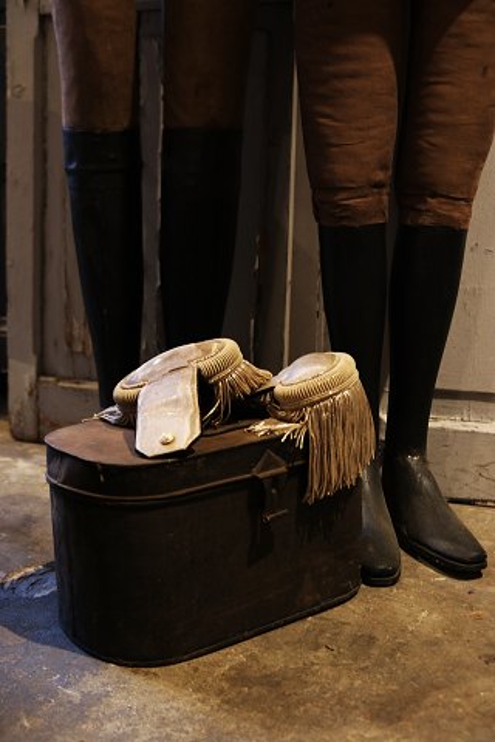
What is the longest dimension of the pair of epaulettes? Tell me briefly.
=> Probably 0.29 m.
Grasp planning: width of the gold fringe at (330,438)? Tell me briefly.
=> roughly 0.10 m
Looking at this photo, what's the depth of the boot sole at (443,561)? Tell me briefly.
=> Somewhere near 1.70 m.
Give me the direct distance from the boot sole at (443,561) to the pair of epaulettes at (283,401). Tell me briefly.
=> It comes to 0.35 m.
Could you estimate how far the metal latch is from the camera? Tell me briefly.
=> Close to 1.49 m.
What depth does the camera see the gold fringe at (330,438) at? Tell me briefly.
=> That's 1.52 m.
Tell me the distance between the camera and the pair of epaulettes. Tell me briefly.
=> Roughly 1.51 m from the viewpoint.
